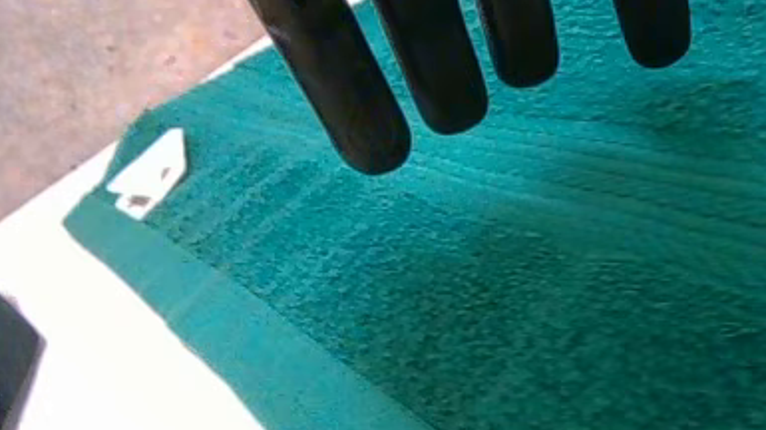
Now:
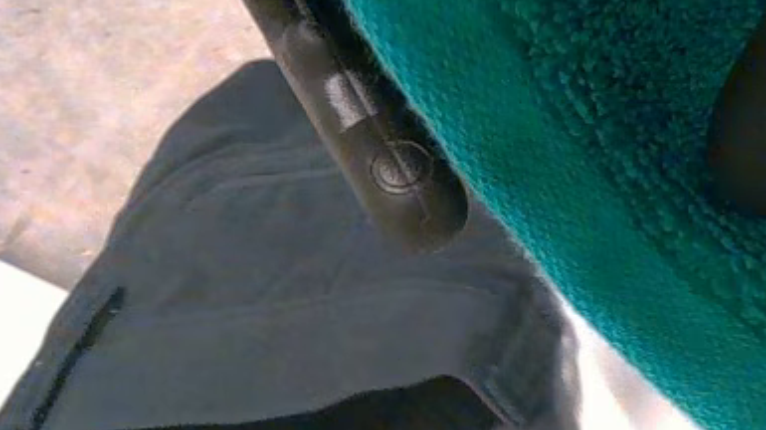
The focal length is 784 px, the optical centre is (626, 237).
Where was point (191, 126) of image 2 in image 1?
out of view
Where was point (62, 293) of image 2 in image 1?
out of view
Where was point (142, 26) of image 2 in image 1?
out of view
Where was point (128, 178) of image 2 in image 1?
out of view
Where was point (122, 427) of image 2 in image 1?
out of view
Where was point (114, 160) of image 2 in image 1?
out of view
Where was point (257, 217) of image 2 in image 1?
out of view
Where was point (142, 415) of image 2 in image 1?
out of view
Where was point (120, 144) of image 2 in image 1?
out of view
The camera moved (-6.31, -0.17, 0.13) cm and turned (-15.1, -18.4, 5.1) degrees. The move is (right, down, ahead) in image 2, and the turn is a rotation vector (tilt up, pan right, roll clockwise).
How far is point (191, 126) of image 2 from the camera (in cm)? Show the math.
Match in image 1: out of view, so can't triangulate
Depth ≈ 31.6 cm
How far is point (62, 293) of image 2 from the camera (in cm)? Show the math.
Match in image 1: out of view, so can't triangulate
Depth ≈ 56.5 cm
